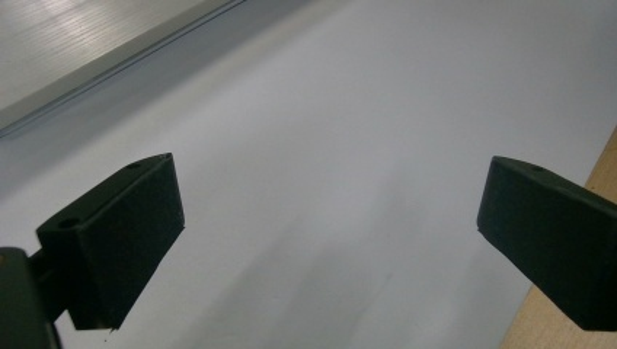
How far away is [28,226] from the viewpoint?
0.484 feet

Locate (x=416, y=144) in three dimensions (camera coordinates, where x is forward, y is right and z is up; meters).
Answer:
(0.168, 0.058, 0.016)

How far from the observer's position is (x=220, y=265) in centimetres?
13.5

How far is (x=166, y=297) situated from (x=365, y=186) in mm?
100

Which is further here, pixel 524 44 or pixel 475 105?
pixel 524 44

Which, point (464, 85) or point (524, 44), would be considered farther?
point (524, 44)

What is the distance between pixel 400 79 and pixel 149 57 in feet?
0.548

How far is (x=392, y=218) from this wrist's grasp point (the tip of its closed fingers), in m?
0.048

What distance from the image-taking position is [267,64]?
0.676 feet

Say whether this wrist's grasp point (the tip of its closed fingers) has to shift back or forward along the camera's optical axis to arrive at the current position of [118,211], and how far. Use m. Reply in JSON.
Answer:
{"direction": "back", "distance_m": 0.042}

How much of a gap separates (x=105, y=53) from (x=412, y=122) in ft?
0.619

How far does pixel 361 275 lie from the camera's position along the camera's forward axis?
131 mm

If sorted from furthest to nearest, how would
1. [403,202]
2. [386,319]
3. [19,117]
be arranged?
1. [19,117]
2. [403,202]
3. [386,319]

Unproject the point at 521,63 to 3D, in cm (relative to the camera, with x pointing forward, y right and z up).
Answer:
(20.2, 13.7, 7.2)

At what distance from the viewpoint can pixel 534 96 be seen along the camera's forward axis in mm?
186

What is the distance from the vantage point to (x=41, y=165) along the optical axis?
0.166m

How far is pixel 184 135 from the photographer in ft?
0.575

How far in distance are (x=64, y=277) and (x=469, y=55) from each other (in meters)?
0.233

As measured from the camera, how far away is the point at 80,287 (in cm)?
6.3

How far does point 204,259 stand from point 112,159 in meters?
0.081

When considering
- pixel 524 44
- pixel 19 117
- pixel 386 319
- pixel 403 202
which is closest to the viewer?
pixel 386 319

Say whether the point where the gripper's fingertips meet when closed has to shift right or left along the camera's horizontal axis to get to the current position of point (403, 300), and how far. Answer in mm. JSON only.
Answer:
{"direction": "right", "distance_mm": 28}

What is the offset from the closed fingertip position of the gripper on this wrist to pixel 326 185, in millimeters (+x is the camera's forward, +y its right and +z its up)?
(44, -1, -3)

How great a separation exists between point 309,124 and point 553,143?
13.1cm

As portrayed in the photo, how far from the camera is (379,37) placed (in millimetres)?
220

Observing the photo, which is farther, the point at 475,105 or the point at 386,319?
the point at 475,105

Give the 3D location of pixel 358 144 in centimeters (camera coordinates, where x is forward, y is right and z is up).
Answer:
(16.9, 2.7, 1.6)
